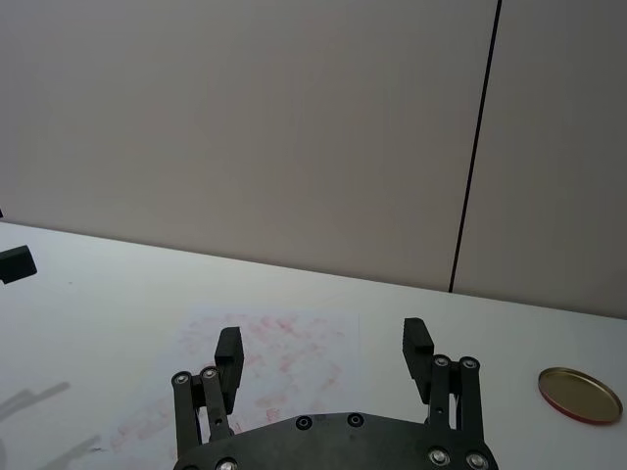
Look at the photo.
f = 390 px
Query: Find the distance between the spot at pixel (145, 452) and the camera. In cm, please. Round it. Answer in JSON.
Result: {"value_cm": 29}
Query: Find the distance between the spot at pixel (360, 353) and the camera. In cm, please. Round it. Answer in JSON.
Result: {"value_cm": 41}
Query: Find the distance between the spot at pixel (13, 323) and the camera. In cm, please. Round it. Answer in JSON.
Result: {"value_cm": 43}
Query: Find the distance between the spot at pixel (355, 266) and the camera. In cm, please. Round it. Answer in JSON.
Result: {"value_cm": 58}
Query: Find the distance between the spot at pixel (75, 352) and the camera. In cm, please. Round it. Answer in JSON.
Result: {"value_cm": 39}
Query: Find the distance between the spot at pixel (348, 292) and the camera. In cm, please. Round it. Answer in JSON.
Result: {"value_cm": 53}
